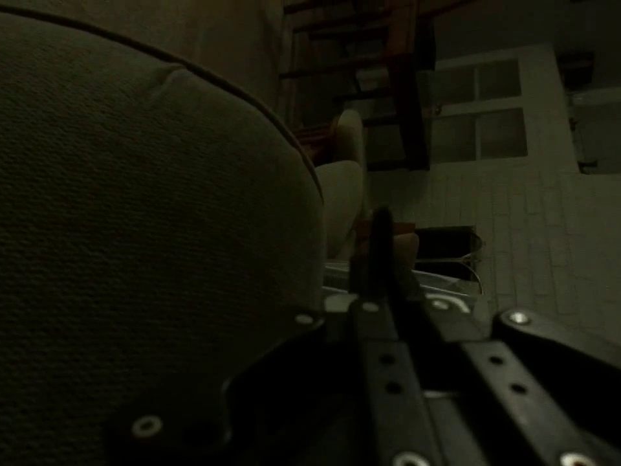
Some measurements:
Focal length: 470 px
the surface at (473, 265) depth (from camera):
1962 mm
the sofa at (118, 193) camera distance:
212 mm
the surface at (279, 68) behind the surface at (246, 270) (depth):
1753 mm
